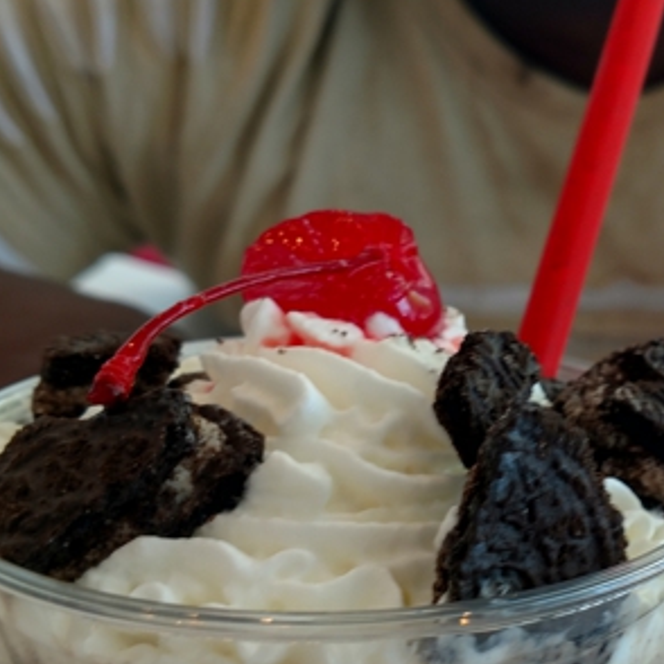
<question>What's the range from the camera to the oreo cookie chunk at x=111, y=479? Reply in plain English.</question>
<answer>From where the picture was taken, the oreo cookie chunk at x=111, y=479 is about 7 inches away.</answer>
